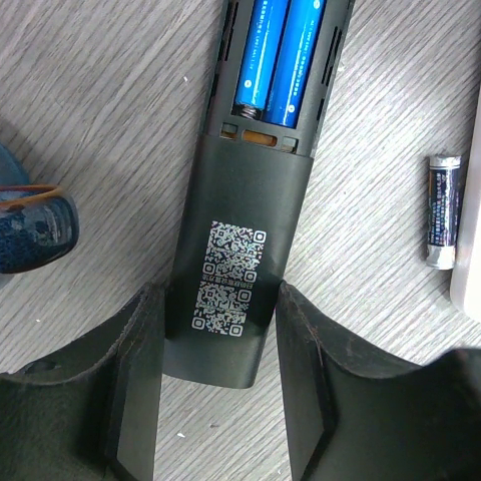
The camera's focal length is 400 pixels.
- If you walked around to the far side and faced the camera, would the loose dark grey battery at pixel (443,209) be on your left or right relative to the black remote?
(1) left
(2) right
- (1)
- Would sliding the black remote a little leftward in the image bring it nearer to the loose dark grey battery at pixel (443,209)?
(1) no
(2) yes
- (1)
